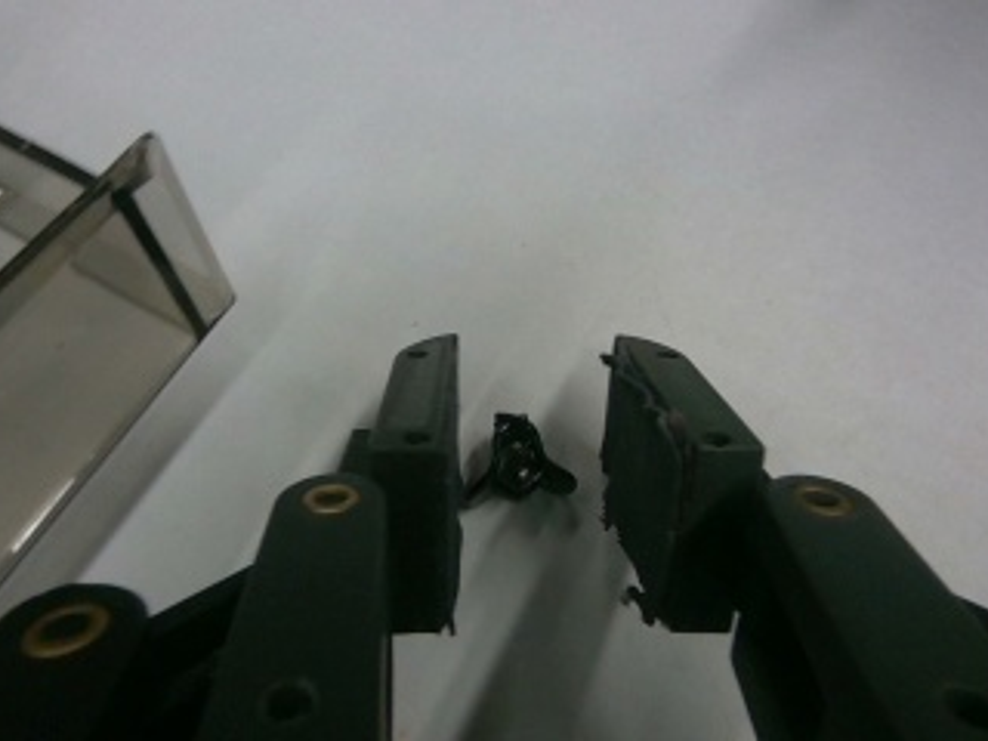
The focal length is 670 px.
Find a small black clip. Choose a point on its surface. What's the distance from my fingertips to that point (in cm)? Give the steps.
Where the fingertips would meet: pixel (529, 415), depth ~ 11.4 cm
Small black clip: pixel (523, 470), depth ~ 10.2 cm
Ahead = object depth - fingertip depth = 10.2 - 11.4 = -1.2 cm
Right of the fingertips ~ -0.2 cm
Down from the fingertips ~ 0.8 cm
Straight-line distance = sqrt(ahead**2 + right**2 + down**2) = sqrt((-1.2)**2 + (-0.2)**2 + 0.8**2) = 1.5 cm
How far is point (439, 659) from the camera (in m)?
0.098
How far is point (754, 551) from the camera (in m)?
0.066
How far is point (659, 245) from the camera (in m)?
0.131
